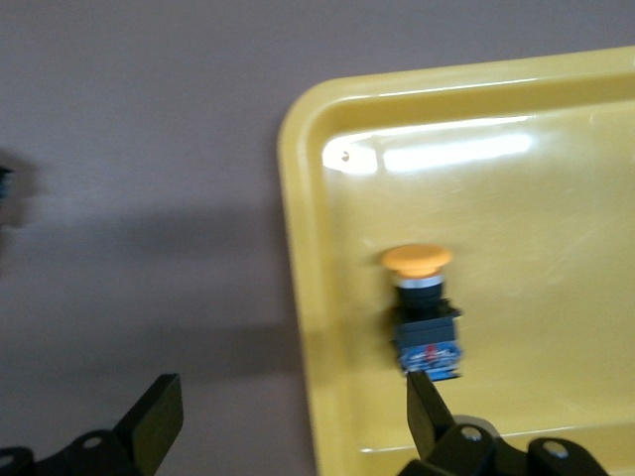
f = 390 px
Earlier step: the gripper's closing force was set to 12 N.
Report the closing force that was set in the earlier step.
12 N
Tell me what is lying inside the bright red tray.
The tray is actually yellow, and it holds a dark push-button-like part with an orange cap.
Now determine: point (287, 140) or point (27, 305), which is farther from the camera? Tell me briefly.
Probably point (27, 305).
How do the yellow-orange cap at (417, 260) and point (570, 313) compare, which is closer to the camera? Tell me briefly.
the yellow-orange cap at (417, 260)
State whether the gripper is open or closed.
It is open.
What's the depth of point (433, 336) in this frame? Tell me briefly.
8.8 inches from the camera.
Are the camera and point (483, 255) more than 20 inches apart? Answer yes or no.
No
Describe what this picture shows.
A robot gripper's black fingers reach in from the bottom edge over a grey surface and a shiny plastic tray with a small push-button-like component in it.
